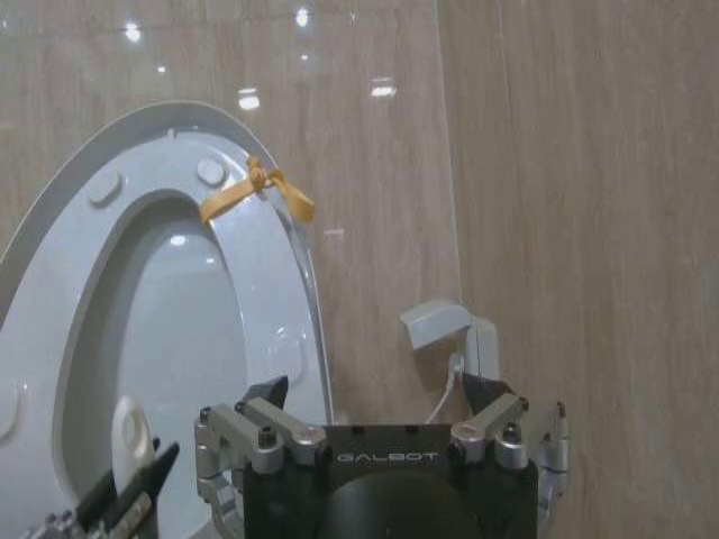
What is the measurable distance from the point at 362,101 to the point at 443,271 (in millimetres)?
317

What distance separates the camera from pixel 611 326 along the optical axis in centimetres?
42.0

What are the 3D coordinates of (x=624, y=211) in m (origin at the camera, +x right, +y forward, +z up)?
(0.282, 0.388, 0.051)

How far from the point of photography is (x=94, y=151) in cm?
47.5

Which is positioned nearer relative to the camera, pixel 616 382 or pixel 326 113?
pixel 616 382

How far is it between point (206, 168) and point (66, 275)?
181 mm

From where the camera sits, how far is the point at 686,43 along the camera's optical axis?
309 mm

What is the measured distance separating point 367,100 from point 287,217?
0.408m

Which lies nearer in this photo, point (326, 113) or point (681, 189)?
point (681, 189)

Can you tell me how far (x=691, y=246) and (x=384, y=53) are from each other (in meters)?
0.619

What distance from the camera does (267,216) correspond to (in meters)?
0.438

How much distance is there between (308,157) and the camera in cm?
75.1

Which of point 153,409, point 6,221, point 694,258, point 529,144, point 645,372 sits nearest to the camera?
point 694,258

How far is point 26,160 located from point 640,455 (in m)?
1.054

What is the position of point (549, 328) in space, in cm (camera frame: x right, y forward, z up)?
(28.1, 54.3, -6.0)

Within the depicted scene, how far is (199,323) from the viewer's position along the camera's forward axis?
0.457m

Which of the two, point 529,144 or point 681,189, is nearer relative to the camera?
point 681,189

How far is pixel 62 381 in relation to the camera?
1.270 ft

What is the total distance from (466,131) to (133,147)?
607 mm

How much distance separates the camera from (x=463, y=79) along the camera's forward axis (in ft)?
2.505

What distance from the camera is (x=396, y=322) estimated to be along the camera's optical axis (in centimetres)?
74.1

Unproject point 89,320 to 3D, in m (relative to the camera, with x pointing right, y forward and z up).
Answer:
(-0.317, 0.418, -0.040)

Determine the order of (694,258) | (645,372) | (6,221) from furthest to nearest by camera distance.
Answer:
(6,221) → (645,372) → (694,258)
